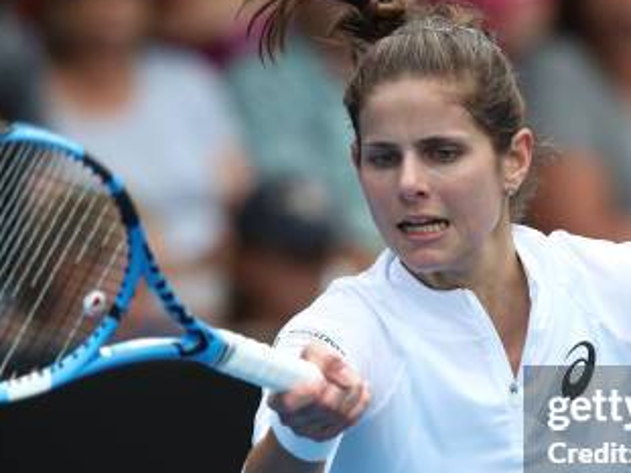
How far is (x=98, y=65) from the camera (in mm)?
13666

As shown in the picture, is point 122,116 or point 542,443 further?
point 122,116

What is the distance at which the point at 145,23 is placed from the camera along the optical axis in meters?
13.9

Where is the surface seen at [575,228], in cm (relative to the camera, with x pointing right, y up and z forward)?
(79, 2, 1342)

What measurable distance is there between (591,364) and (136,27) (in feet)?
20.6

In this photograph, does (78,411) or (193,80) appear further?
(193,80)

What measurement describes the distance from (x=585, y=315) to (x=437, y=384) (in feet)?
1.48

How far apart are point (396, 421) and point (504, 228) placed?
1.80 feet

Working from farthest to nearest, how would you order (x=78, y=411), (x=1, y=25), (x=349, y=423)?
(x=1, y=25)
(x=78, y=411)
(x=349, y=423)

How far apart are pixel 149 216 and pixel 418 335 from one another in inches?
243

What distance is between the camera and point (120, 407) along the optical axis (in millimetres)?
10900

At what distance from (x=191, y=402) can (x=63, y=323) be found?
8.57 ft

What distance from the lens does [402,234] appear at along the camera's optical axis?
724 cm

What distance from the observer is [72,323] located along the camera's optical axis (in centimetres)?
807

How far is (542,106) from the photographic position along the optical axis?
13486mm

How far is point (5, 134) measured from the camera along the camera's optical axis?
276 inches

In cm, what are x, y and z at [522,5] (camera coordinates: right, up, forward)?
(69, 77, 1458)

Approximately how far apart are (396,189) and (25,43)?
20.9ft

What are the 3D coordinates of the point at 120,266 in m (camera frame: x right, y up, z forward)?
(-0.37, -0.06, 8.38)

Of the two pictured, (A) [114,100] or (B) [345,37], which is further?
(A) [114,100]

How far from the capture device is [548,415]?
7.51 meters

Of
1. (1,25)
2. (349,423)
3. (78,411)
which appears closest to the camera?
(349,423)

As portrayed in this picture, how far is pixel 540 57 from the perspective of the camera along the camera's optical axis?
13.6 metres
